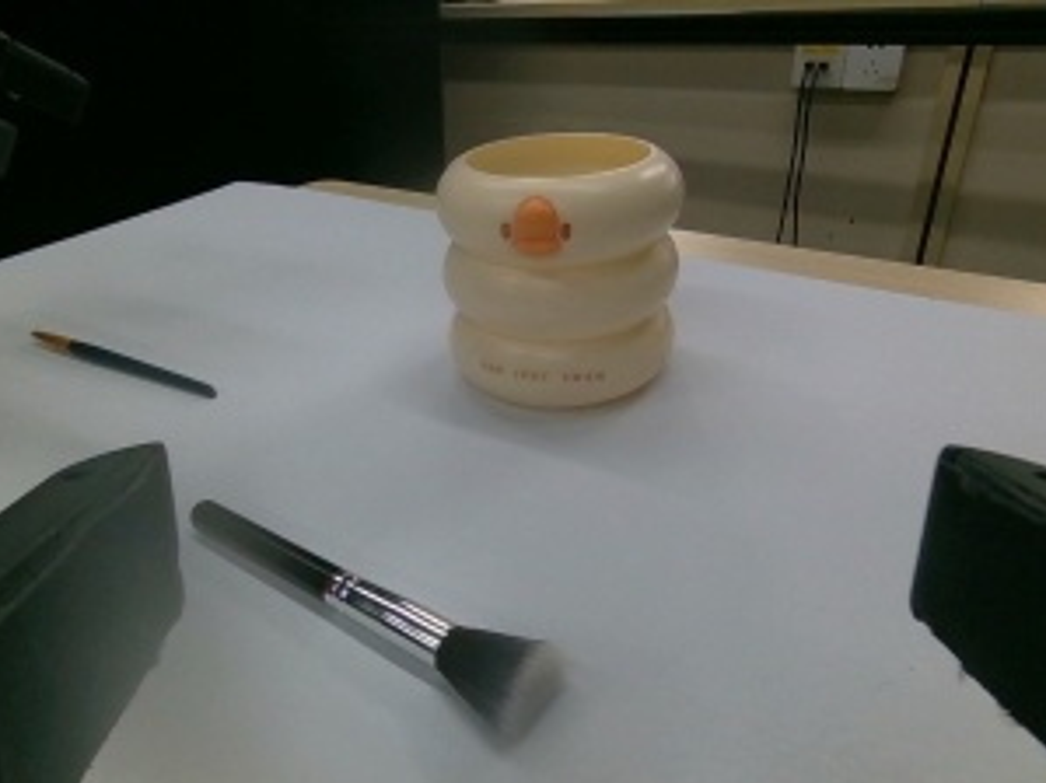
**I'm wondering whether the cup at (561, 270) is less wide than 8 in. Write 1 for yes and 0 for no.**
1

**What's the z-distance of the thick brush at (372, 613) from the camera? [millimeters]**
about 224 mm

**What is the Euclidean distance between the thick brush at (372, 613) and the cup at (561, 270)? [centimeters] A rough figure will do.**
about 15 cm

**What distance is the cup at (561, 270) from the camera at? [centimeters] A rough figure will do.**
about 29 cm

